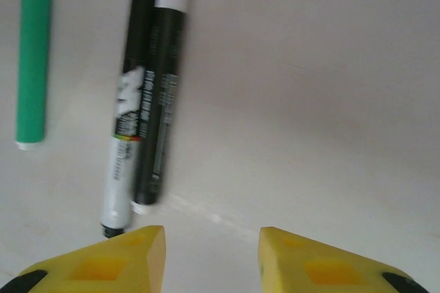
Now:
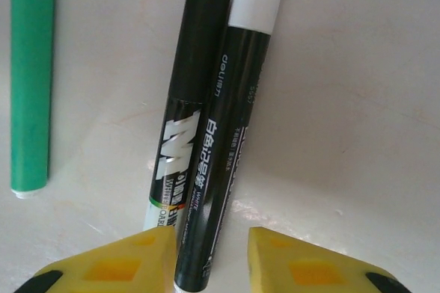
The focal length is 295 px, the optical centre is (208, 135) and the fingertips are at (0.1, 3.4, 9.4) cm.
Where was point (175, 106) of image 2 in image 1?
[126, 62]
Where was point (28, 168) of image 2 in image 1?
[29, 125]
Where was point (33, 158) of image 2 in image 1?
[33, 118]
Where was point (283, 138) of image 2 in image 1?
[201, 84]
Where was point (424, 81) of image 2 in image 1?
[283, 37]
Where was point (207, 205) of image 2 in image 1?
[151, 133]
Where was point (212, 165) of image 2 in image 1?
[153, 103]
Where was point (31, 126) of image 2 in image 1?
[31, 95]
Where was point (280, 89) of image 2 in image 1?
[197, 50]
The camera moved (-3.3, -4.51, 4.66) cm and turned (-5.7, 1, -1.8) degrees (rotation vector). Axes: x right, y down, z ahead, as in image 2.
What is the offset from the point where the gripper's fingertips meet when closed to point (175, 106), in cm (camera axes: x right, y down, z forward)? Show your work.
Same point in image 1: (126, 62)
Lens distortion: small
With the camera's turn undone = (126, 62) rotated by (5.7, -1, 1.8) degrees = (121, 27)
Shift in y = 27 - 106 = -79 px
Pixels from centre = 27 - 135 = -108 px
Depth = (focal length · move down - pixels from centre · move ahead) / shift = (295 · (-4.51) - (-108) · 4.66) / (-79) = (-1330.45 - (-503.28)) / (-79) = -827.17 / (-79) = 10.5 cm
Right of the camera = (x - centre x) · depth / focal length = (175 - 208) · 10.5 / 295 = -1.2 cm
Down from the camera = (y - centre y) · depth / focal length = (106 - 135) · 10.5 / 295 = -1.0 cm
Offset = (right, down, depth) - fingertips = (-1.2, -1.0, 10.5) - (0.1, 3.4, 9.4) = (-1.3, -4.4, 1.1) cm
Is that point where the fingertips would close? no
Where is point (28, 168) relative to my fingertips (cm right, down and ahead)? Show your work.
Same point in image 1: (29, 125)
Lens distortion: small
With the camera's turn undone = (29, 125) rotated by (5.7, -1, 1.8) degrees = (21, 89)
Shift in y = 89 - 168 = -79 px
Pixels from centre = 89 - 135 = -46 px
Depth = (focal length · move down - pixels from centre · move ahead) / shift = (295 · (-4.51) - (-46) · 4.66) / (-79) = (-1330.45 - (-214.36)) / (-79) = -1116.09 / (-79) = 14.1 cm
Right of the camera = (x - centre x) · depth / focal length = (28 - 208) · 14.1 / 295 = -8.6 cm
Down from the camera = (y - centre y) · depth / focal length = (168 - 135) · 14.1 / 295 = 1.6 cm
Offset = (right, down, depth) - fingertips = (-8.6, 1.6, 14.1) - (0.1, 3.4, 9.4) = (-8.7, -1.8, 4.7) cm
Is that point where the fingertips would close? no
